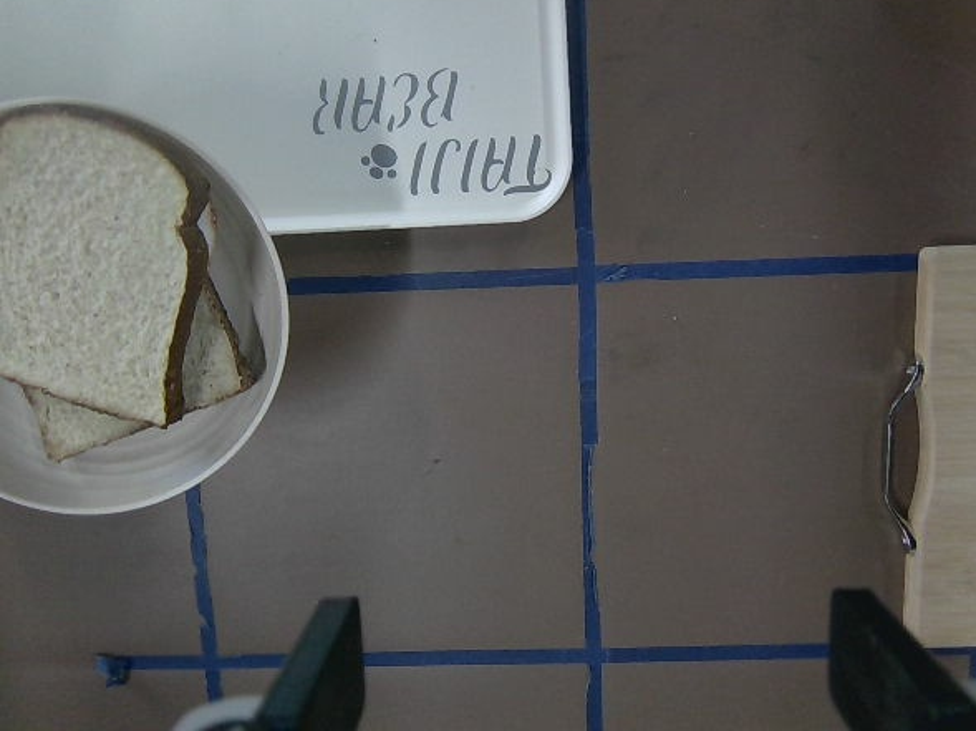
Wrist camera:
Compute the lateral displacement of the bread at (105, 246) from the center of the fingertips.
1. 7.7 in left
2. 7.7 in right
1
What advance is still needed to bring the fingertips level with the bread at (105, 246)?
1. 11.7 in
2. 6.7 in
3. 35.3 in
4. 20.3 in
2
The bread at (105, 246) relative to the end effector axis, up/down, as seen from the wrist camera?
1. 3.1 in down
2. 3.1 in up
2
